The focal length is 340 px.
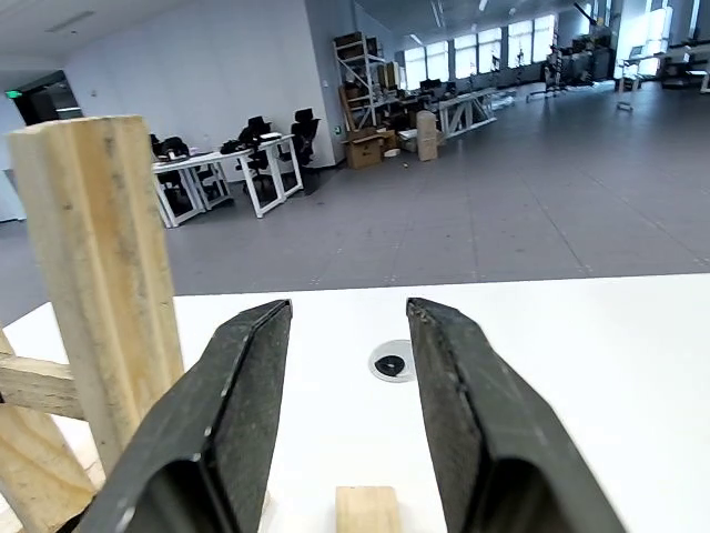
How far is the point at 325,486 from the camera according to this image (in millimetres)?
222

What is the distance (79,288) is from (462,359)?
11.6 centimetres

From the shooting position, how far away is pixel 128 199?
0.363 ft

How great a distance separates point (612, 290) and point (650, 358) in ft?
0.321

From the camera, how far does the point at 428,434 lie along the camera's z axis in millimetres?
82

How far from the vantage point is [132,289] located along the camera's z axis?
4.68 inches

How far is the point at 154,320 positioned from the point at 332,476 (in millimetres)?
163

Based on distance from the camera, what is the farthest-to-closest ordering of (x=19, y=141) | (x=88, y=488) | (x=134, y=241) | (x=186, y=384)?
(x=88, y=488) → (x=134, y=241) → (x=19, y=141) → (x=186, y=384)

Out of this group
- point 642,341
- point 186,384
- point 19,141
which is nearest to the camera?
point 186,384

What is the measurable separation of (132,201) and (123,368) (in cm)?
6.0

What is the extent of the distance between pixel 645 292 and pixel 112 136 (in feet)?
1.387

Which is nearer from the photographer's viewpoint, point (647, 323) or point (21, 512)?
point (21, 512)

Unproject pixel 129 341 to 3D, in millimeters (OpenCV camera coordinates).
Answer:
(-80, 19, 123)

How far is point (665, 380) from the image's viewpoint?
0.793 ft

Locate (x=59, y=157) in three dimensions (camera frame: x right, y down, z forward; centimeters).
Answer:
(-8.1, -3.6, 9.3)

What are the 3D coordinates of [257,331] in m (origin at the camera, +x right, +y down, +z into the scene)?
(-0.020, 0.010, 0.074)

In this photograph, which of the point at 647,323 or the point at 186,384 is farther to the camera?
the point at 647,323

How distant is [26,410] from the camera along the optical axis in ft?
0.646

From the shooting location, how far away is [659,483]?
0.615ft

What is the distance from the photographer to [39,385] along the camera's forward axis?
0.160 m

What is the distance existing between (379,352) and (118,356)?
0.238 meters

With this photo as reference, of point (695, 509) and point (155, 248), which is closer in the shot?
point (155, 248)

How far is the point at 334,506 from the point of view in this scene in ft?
0.692
